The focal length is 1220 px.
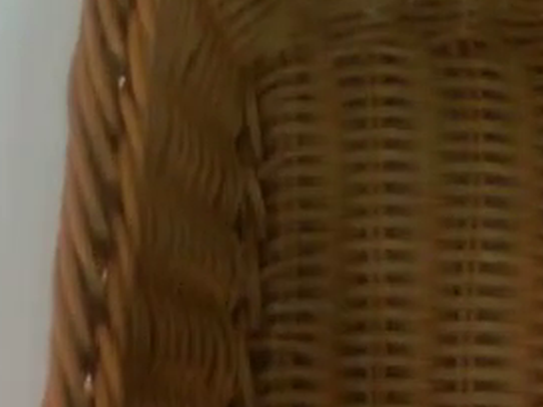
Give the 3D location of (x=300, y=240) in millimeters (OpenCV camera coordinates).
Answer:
(7, 9, 284)

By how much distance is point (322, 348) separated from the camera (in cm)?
27.8

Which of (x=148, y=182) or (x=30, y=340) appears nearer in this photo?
(x=148, y=182)

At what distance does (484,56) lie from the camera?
298mm

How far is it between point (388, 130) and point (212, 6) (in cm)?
5.1

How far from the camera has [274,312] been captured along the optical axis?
0.280 m

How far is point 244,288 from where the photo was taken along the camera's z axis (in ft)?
0.915

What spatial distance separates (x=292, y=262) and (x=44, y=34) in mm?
88

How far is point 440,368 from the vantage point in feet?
0.909

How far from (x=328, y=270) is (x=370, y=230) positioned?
0.045ft

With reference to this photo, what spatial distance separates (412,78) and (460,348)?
6.7 cm

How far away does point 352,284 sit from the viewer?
283 millimetres

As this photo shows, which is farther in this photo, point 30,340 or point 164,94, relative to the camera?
point 30,340

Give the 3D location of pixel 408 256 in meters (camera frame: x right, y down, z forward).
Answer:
(0.032, 0.012, 0.284)

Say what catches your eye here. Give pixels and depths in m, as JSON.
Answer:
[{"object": "basket", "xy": [148, 312], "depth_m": 0.239}]

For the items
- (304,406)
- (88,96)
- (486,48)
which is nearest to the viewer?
(88,96)

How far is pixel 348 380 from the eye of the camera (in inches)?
10.88

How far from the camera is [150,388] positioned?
239mm
